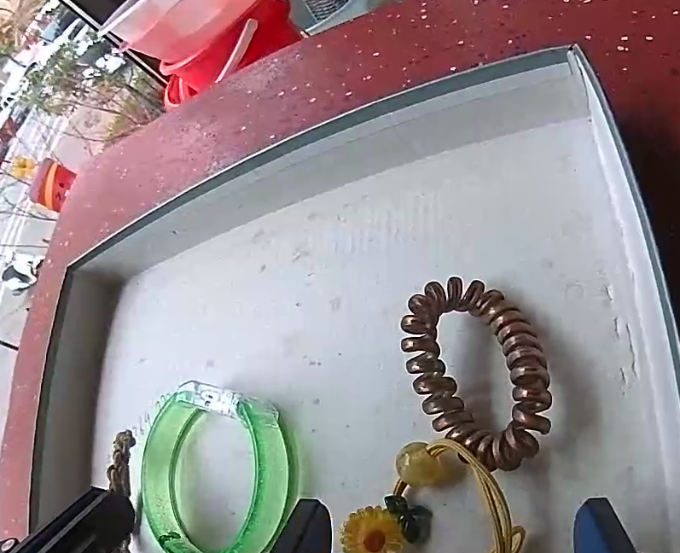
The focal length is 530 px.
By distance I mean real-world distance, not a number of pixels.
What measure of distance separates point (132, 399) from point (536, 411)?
0.666ft

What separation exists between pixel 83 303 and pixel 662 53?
325 millimetres

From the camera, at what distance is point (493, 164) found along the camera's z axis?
19.0 centimetres

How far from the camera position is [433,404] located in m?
0.149

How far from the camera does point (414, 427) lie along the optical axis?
0.161 metres

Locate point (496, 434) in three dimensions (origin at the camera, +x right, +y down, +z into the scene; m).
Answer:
(0.045, 0.046, 0.143)

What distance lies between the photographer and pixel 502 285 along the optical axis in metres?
0.166

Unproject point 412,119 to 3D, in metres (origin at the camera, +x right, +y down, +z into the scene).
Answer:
(0.025, -0.060, 0.193)

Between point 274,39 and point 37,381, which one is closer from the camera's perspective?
point 37,381

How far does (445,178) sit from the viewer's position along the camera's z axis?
0.654 feet

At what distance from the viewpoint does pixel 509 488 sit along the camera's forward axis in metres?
0.135

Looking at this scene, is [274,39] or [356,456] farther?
[274,39]

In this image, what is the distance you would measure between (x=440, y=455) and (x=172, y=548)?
121 mm

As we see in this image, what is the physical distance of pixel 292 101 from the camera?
29.5 cm

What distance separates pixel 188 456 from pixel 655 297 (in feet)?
0.623

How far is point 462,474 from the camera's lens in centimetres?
14.5

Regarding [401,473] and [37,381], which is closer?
[401,473]

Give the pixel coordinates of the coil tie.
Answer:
[525, 377]
